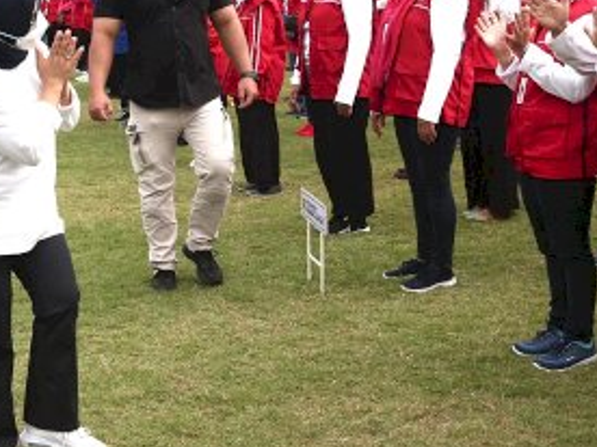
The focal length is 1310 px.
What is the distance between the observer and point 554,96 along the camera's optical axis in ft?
18.7

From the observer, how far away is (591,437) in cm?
513

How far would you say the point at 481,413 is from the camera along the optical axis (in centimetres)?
538

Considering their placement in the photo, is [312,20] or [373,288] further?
[312,20]

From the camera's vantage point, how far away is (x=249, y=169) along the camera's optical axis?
33.4ft

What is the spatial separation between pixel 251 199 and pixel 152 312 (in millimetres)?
3187

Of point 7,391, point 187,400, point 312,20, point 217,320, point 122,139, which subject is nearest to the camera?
point 7,391

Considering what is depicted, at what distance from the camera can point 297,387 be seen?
568cm

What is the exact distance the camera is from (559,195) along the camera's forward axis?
5.83 meters

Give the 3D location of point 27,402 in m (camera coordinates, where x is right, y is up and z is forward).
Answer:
(-1.01, -0.68, 4.86)

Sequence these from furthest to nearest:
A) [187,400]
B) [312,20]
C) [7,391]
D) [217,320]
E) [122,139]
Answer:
[122,139] → [312,20] → [217,320] → [187,400] → [7,391]

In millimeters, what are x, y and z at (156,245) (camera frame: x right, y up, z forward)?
(-786, -121, 7276)

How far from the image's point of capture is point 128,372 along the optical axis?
19.3 feet

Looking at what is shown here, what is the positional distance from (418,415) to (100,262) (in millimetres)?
3188

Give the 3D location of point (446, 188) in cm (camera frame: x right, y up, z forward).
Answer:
(78, 19, 716)

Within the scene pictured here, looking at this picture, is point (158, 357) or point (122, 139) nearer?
point (158, 357)

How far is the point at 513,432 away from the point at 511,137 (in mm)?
1396

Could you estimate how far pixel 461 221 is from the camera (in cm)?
902

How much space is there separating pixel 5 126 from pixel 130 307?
2.68 metres

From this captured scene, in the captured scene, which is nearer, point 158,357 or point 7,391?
point 7,391

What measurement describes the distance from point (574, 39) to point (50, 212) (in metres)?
2.06

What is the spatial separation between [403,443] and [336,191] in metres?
3.94

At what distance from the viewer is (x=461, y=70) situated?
7541mm
